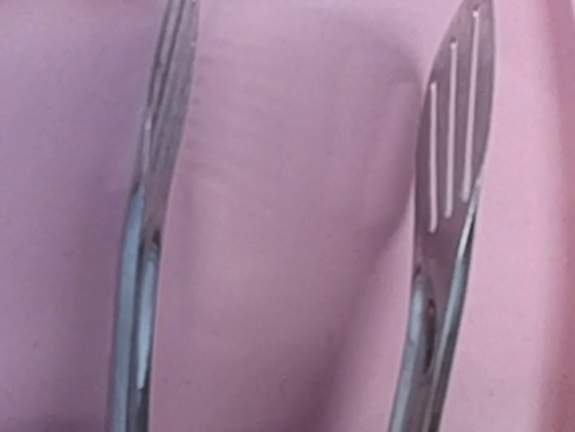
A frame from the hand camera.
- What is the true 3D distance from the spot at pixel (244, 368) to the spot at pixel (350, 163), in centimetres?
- 5.4 cm
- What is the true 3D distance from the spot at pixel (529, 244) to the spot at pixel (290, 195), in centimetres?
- 6.2 cm
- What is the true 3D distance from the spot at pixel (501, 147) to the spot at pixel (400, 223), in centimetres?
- 3.9 cm
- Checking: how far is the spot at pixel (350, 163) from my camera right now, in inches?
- 5.1 in
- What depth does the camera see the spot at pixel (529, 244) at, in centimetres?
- 12.9 cm
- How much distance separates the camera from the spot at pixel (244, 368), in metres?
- 0.110 m
